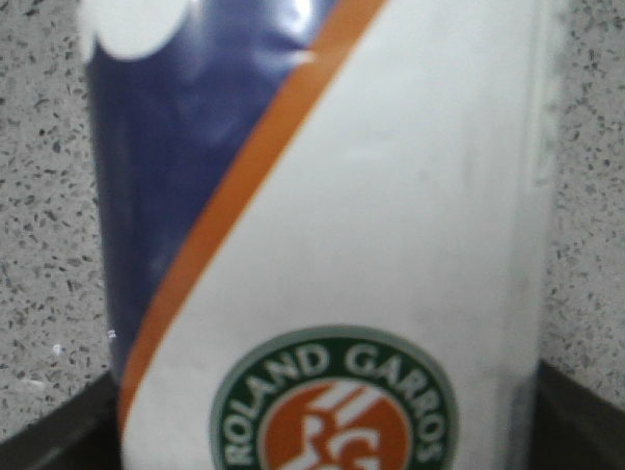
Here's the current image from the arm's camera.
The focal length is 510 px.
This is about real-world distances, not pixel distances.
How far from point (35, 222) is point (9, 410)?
5.4 cm
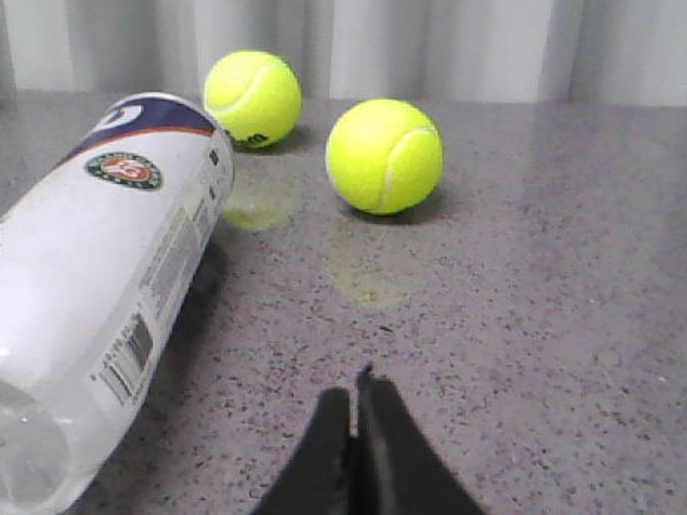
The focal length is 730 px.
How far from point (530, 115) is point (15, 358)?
52.6 cm
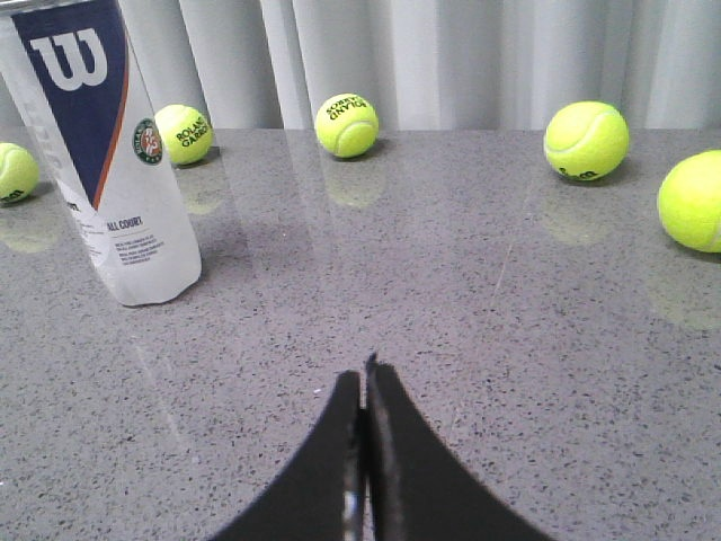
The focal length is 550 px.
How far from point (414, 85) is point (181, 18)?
31.8 cm
